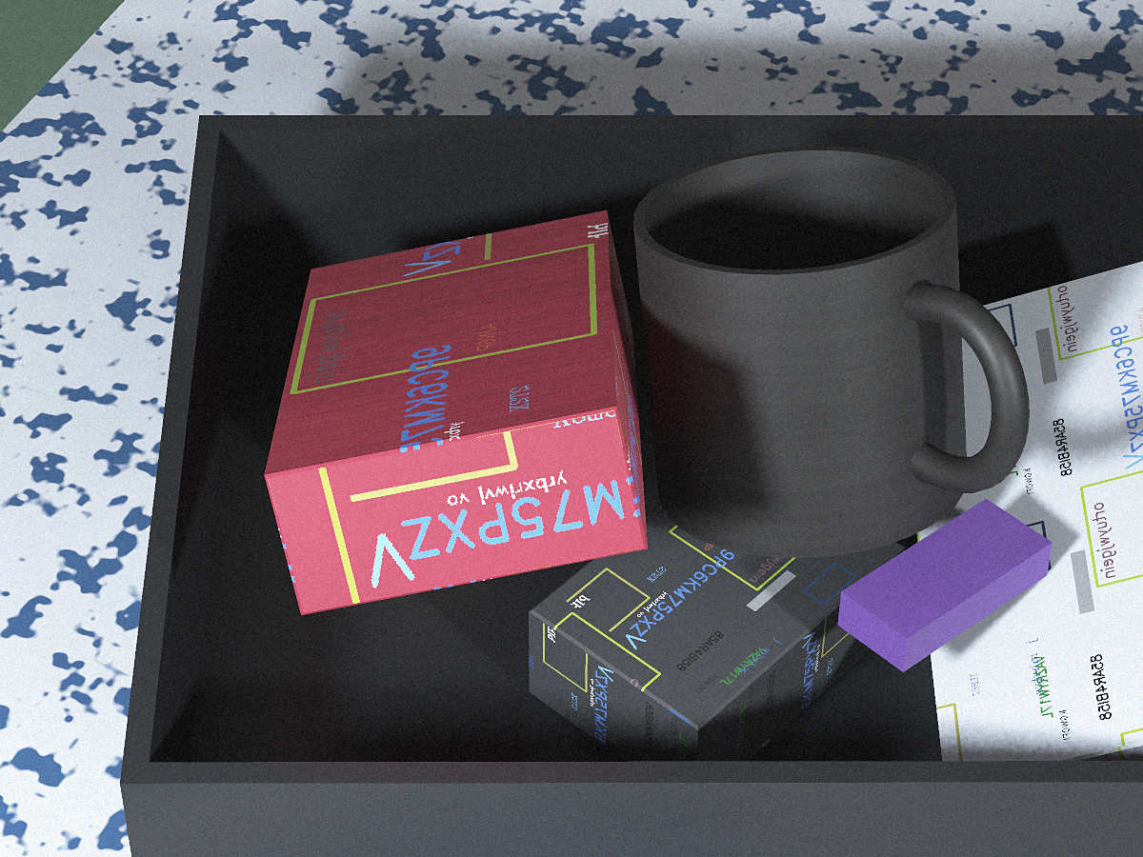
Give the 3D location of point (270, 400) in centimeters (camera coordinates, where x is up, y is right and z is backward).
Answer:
(0.9, -9.5, -98.0)

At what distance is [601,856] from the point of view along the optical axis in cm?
80.8

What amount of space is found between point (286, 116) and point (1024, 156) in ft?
0.76

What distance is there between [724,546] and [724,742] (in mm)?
54

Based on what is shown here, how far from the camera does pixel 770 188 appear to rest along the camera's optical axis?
894mm

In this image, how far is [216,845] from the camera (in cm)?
80.4

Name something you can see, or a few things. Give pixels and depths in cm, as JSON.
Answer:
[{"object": "block", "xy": [944, 584], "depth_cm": 84.6}]

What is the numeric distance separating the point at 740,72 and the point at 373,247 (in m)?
0.17

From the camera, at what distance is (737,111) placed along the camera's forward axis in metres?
1.08

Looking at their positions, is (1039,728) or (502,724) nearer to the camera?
(1039,728)

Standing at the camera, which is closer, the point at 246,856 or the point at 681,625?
the point at 246,856

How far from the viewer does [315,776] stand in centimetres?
78.7

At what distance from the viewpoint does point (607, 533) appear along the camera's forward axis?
78.9 centimetres

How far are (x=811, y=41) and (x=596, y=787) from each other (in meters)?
0.41

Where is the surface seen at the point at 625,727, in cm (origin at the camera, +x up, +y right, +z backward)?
(-8.3, 1.5, -87.0)

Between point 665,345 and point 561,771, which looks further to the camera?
point 665,345

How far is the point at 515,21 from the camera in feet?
3.67

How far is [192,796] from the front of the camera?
789 mm
